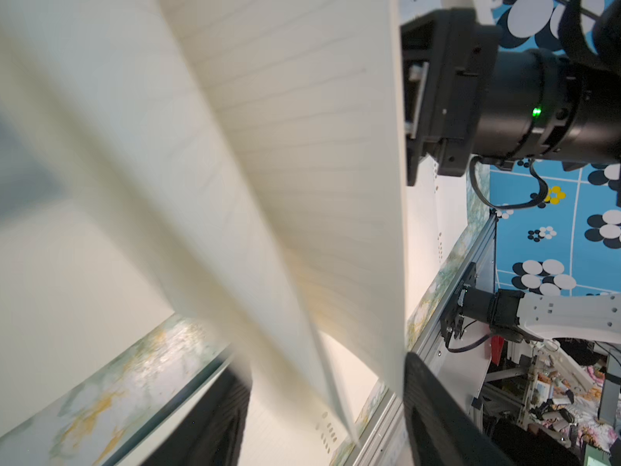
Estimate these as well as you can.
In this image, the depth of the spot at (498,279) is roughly 85 centimetres.
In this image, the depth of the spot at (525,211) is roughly 70 centimetres.
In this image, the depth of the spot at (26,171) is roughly 12 centimetres.
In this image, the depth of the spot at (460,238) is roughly 56 centimetres.
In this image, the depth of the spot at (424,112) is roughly 11 centimetres.
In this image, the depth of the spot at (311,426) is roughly 29 centimetres.
